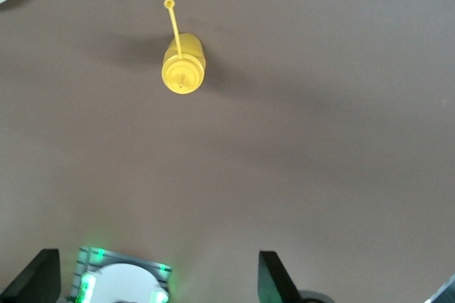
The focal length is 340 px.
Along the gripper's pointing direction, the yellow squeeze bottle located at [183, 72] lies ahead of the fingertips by 22 cm.
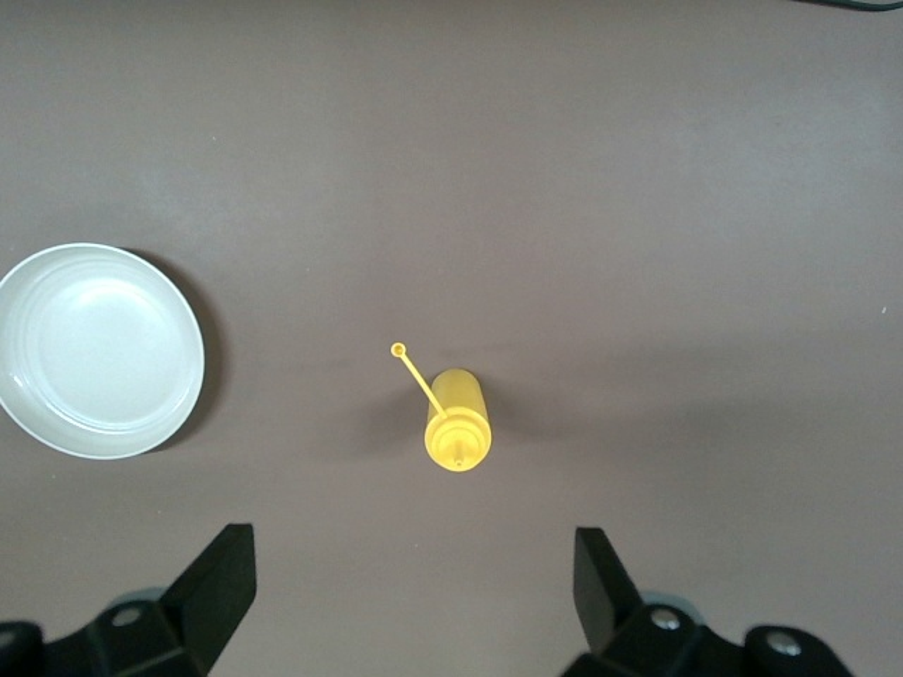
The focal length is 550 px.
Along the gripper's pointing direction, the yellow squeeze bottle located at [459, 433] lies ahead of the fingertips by 21 cm.
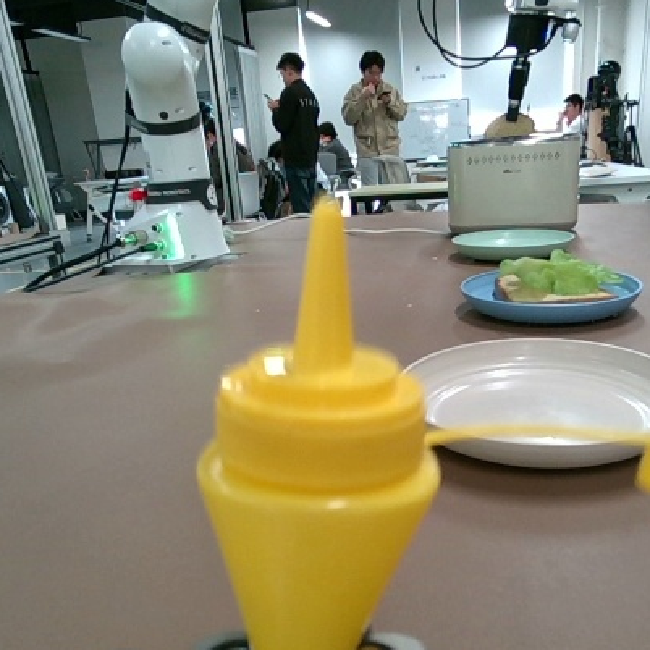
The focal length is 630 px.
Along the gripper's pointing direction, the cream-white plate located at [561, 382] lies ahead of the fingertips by 32 cm.
